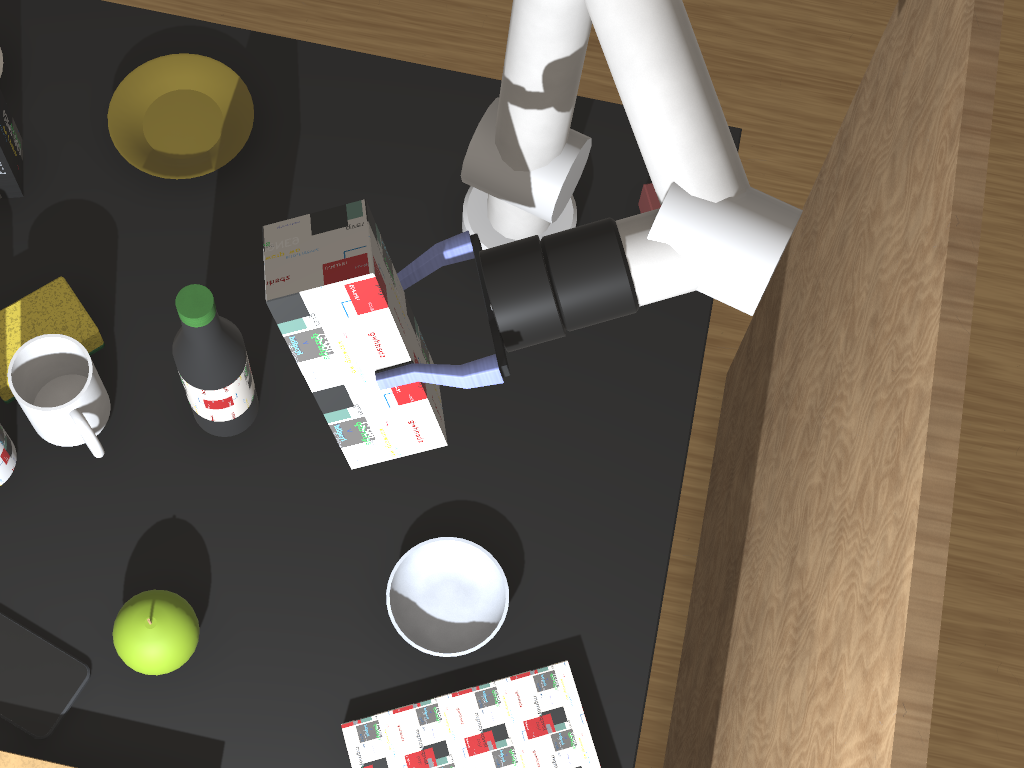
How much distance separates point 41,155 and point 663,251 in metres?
0.728

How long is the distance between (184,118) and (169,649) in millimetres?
544

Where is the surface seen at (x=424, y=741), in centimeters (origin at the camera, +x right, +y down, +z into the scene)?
(-7.4, 30.2, 139.7)

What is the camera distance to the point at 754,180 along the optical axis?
7.748 feet

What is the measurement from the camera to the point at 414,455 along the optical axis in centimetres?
151.5

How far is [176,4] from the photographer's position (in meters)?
2.420

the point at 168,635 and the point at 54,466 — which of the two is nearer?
the point at 168,635

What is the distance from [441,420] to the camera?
126.0 centimetres

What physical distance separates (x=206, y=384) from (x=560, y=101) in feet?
1.242

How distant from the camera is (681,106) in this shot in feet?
3.766

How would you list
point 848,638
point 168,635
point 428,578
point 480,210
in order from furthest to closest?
1. point 480,210
2. point 428,578
3. point 168,635
4. point 848,638

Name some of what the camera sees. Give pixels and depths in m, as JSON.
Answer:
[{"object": "bowl", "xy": [447, 596], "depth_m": 1.463}, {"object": "mug", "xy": [55, 383], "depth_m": 1.518}]

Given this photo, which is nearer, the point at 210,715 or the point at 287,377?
the point at 210,715

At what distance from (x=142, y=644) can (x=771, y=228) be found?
626 millimetres

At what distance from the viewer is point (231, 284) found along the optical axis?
5.146 feet

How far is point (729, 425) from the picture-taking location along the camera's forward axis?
2.086m

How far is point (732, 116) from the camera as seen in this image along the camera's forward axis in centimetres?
239.9

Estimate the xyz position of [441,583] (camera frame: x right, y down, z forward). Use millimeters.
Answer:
(-62, 177, 1467)
